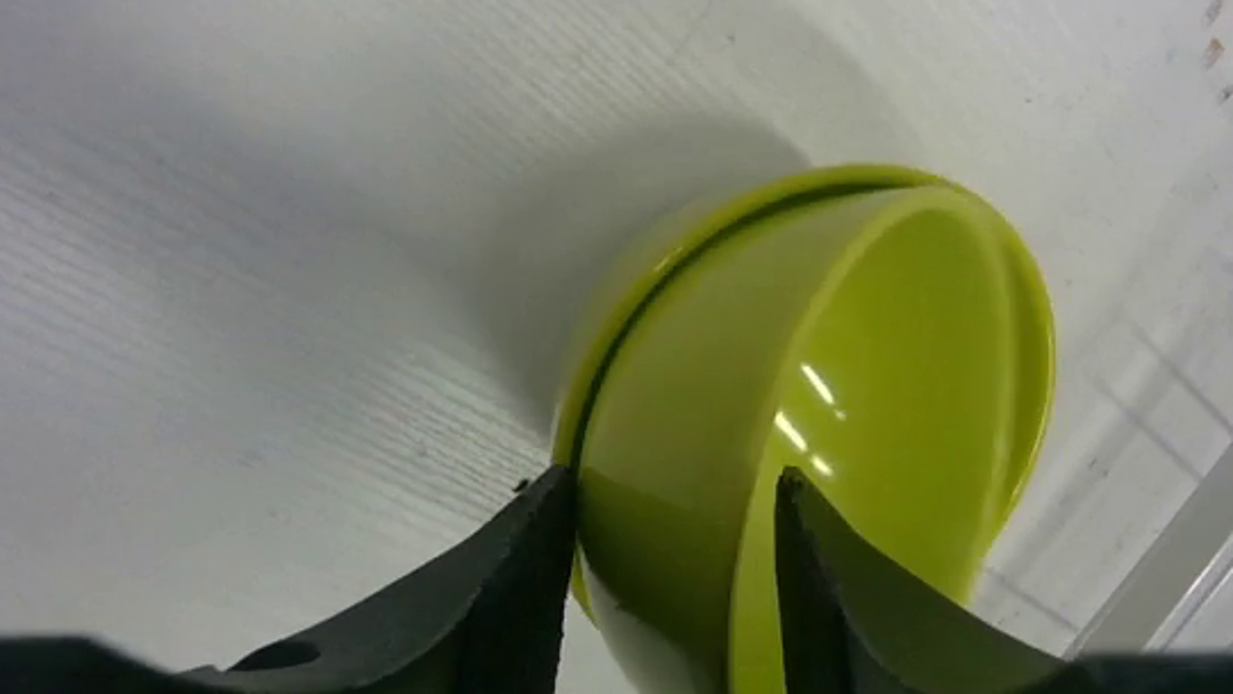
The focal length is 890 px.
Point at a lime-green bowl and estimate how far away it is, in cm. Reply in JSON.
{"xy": [845, 328], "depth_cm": 19.7}
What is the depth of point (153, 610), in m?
0.190
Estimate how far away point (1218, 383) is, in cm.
28.7
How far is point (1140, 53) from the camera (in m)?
0.235
